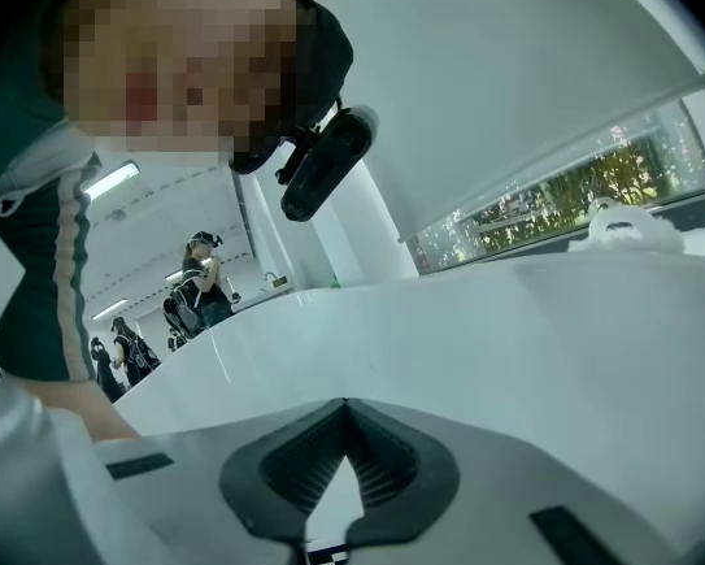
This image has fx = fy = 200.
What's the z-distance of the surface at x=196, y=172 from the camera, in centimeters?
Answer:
194.0
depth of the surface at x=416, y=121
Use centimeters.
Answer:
42.5
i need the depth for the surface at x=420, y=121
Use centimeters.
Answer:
41.5
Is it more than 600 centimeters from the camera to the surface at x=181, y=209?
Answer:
no
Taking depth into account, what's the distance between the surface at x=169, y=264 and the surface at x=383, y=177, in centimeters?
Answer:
443.4
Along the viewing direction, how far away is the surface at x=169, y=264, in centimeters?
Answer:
304.0
